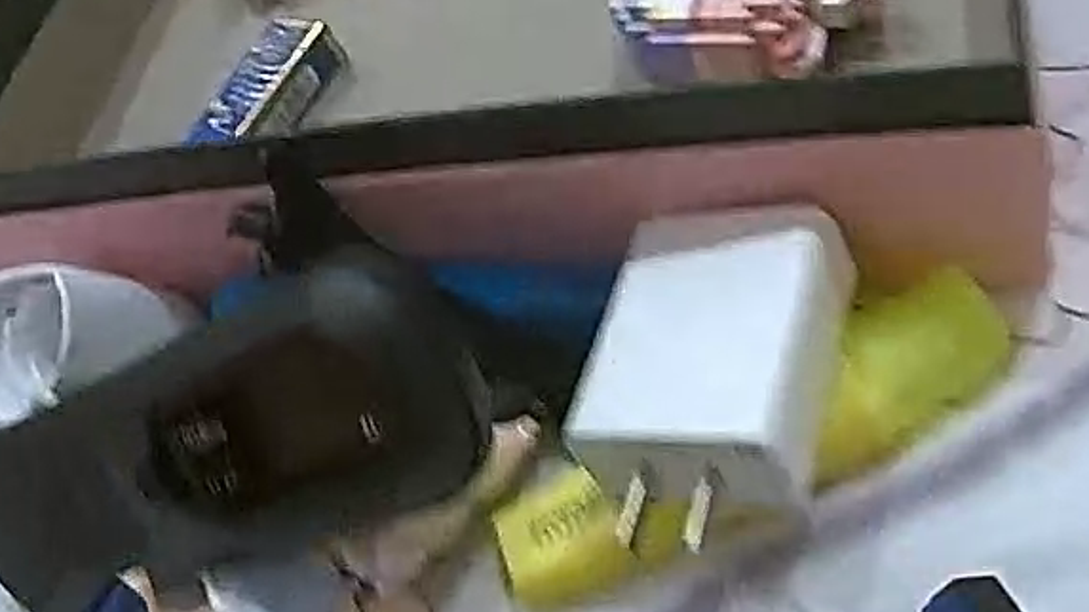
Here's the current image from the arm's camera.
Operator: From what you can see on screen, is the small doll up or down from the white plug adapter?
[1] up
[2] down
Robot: [2]
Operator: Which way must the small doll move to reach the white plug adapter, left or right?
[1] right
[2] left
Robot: [1]
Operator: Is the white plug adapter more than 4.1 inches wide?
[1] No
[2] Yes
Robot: [1]
